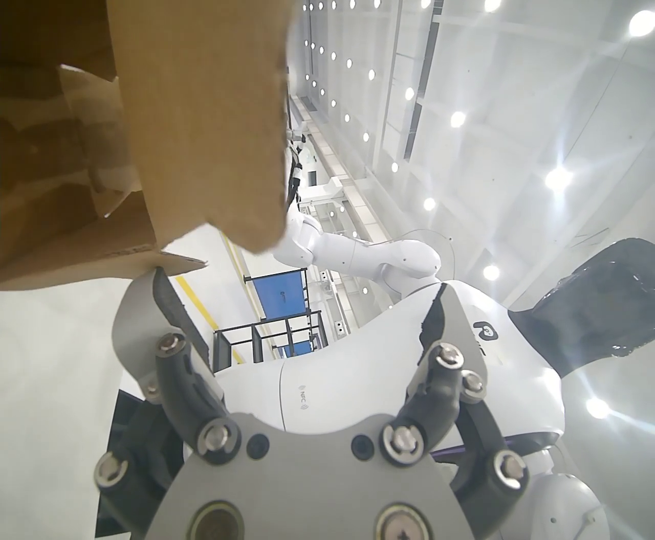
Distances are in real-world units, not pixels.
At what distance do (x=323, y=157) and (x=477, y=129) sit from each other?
403.1cm

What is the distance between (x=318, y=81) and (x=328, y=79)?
18.46 inches

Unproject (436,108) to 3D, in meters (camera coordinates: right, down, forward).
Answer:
(2.114, -2.846, 4.051)

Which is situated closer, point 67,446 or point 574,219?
point 67,446

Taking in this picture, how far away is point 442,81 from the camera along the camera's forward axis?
381.0 cm

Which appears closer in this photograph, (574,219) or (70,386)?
(70,386)

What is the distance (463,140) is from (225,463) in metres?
5.025

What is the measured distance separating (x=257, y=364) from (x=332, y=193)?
6403 millimetres

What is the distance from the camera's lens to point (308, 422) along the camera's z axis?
38.0cm

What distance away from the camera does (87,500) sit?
0.220 m

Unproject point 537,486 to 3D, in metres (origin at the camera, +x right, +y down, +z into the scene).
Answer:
(0.293, 0.277, 0.282)

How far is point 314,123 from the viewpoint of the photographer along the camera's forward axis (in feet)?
22.803

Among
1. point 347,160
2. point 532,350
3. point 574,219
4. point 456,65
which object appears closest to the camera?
point 532,350

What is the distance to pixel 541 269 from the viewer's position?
10.784 feet

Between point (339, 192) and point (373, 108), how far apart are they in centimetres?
204.0

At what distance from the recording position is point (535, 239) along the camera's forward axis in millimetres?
3369

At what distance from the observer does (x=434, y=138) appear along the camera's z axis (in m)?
4.291

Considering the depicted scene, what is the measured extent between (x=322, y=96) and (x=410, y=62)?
128.74 inches

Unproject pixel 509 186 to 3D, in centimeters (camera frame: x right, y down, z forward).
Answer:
(288.0, -129.0, 343.8)

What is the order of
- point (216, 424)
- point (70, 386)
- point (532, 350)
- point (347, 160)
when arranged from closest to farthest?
point (216, 424)
point (70, 386)
point (532, 350)
point (347, 160)

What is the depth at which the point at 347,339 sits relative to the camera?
46.8 centimetres

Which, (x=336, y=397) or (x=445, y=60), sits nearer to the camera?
(x=336, y=397)

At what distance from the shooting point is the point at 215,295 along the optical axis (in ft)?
8.740
